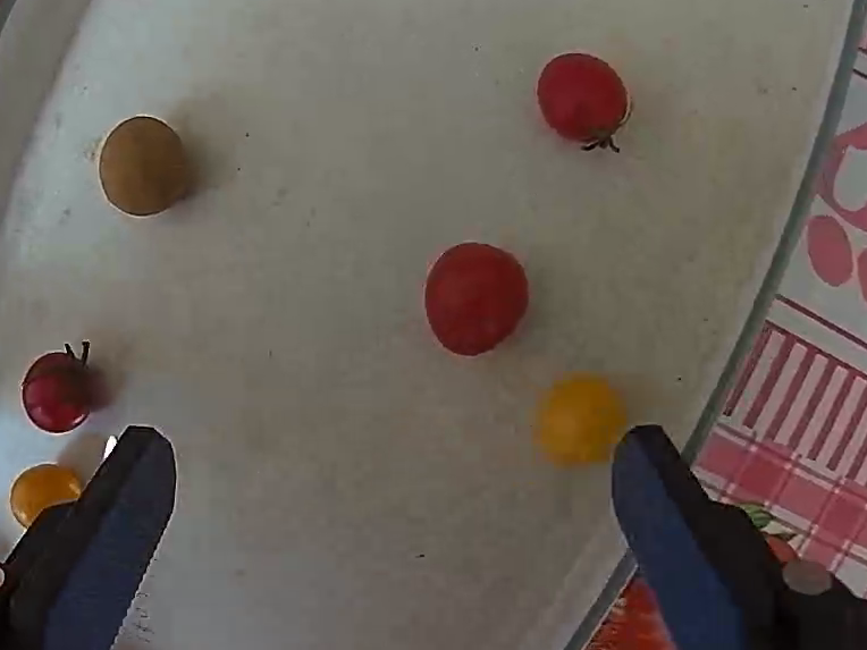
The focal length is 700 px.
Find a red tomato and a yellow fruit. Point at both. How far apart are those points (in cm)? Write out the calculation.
Red tomato: at (474, 297), depth ≈ 14.4 cm
Yellow fruit: at (581, 421), depth ≈ 14.4 cm
Offset in the image plane ≈ 3.6 cm
Depth offset = 14.4 - 14.4 = 0.0 cm
Total distance = sqrt(offset in the image plane^2 + depth offset^2) = sqrt(3.6^2 + 0.0^2) = 3.6 cm
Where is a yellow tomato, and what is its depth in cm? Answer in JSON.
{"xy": [40, 487], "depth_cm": 17.4}
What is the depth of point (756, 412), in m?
0.14
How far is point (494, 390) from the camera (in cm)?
15.9
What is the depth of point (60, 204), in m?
0.20
